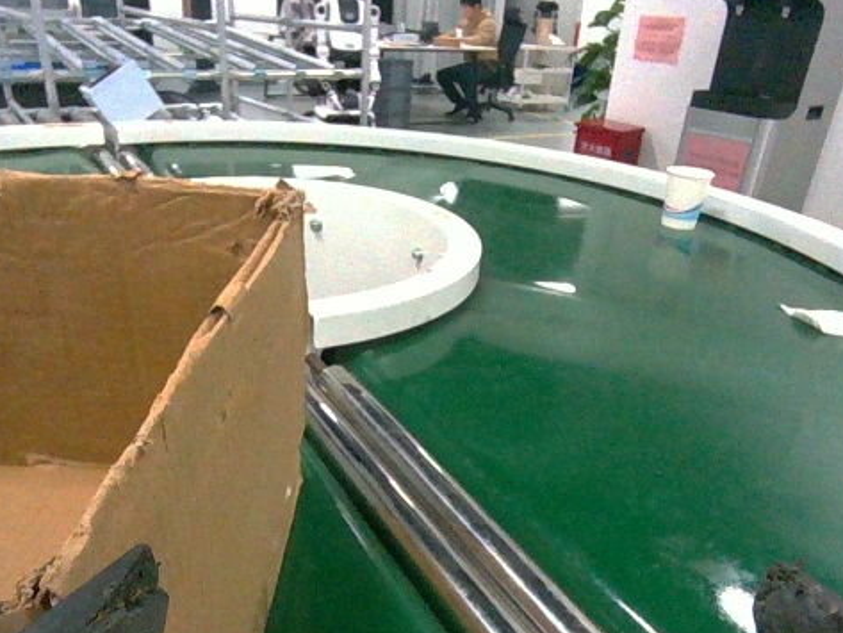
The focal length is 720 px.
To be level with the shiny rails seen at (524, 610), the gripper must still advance 229 millimeters.
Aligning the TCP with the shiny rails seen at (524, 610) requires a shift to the right.
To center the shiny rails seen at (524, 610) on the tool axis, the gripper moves 64 millimeters right and 242 millimeters down.
